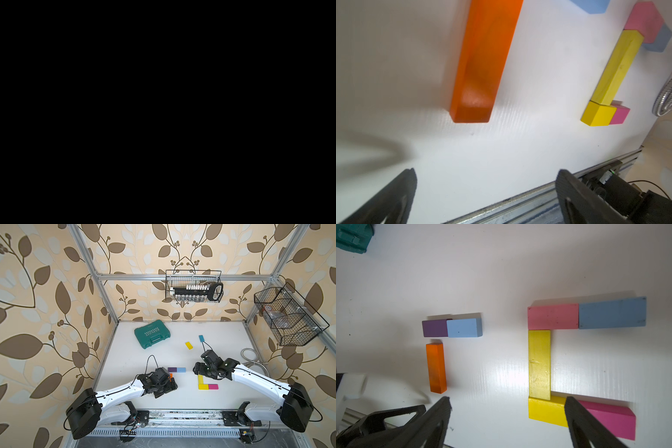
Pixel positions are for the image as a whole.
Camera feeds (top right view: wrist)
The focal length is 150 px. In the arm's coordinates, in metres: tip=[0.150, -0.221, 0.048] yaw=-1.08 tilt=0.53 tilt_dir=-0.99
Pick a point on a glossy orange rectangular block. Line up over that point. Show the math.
Glossy orange rectangular block: pixel (488, 43)
Going straight down, the gripper lands at: (465, 141)
Error right in the picture ≈ 0.014 m
Error up in the picture ≈ 0.075 m
Picture right, in the arm's axes = (cos(yaw), sin(yaw)) = (cos(-1.08), sin(-1.08)) = (0.471, -0.882)
Picture up, in the arm's axes = (-sin(yaw), cos(yaw)) = (0.882, 0.471)
Move = error right × picture right + error up × picture up = 0.014 × (0.471, -0.882) + 0.075 × (0.882, 0.471) = (0.073, 0.023) m
New position = tip + move = (0.150, -0.221) + (0.073, 0.023) = (0.223, -0.198) m
Distance to move = √(0.073² + 0.023²) = 0.077 m
Lined up to begin with (within 0.02 m)? 0.077 ≥ 0.02, so no
